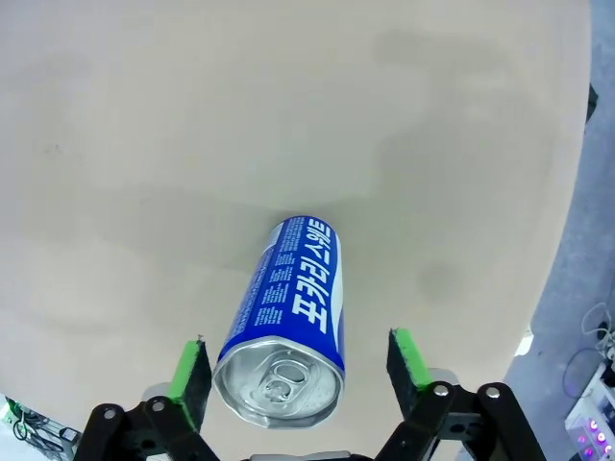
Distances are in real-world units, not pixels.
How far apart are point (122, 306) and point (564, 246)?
1530mm

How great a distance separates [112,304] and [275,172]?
0.197 metres

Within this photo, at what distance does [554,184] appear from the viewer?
0.213m

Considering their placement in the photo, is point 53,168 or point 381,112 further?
point 53,168

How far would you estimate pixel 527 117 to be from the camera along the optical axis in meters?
0.197

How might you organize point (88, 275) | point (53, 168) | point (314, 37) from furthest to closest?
point (88, 275) → point (53, 168) → point (314, 37)

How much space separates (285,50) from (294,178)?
0.084 metres

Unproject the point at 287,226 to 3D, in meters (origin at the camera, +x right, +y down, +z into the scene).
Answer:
(-0.012, -0.007, 0.207)

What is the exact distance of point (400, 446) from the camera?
0.075 meters

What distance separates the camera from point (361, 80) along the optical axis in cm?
20.0

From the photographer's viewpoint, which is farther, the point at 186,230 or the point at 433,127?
the point at 186,230

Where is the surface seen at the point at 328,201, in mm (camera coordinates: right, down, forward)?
(13, -25, 230)

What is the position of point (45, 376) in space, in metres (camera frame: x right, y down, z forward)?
(-0.353, 0.185, 0.341)

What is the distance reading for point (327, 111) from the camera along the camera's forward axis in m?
0.209

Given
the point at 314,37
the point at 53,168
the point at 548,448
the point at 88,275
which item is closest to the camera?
the point at 314,37

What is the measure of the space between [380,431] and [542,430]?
2215 millimetres

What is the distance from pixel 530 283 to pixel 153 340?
0.338 meters

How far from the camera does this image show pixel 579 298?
4.107ft

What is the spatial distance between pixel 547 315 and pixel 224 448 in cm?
153.1

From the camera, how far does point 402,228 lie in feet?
0.770

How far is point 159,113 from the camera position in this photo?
21.4 cm

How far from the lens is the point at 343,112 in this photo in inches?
8.20

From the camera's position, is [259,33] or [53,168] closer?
[259,33]
